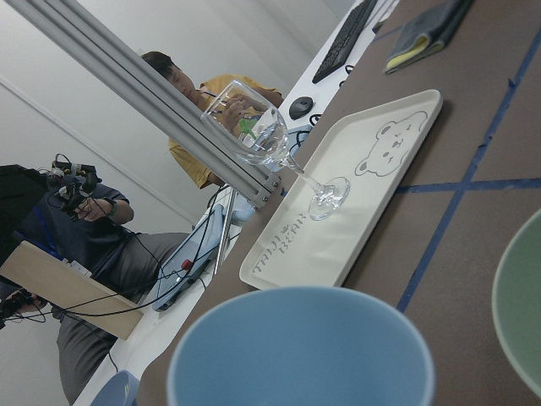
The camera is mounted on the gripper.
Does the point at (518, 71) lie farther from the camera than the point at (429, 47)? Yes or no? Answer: no
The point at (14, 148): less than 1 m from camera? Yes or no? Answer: no
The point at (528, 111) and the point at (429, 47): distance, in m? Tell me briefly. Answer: Close to 0.259 m.
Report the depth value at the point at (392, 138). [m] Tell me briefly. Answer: 0.499 m or so.
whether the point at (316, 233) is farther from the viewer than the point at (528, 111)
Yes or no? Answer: yes
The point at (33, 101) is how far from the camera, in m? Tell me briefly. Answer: Roughly 2.151 m.
